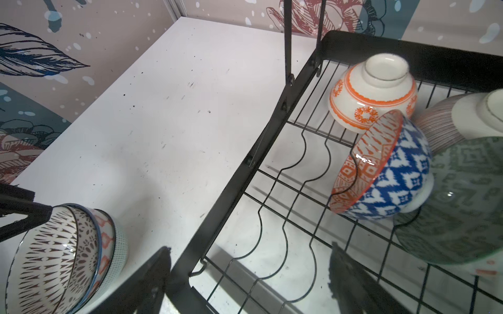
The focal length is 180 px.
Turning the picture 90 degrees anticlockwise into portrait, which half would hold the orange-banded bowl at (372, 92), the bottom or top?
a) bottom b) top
b
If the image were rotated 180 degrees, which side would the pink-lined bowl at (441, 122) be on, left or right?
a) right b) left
b
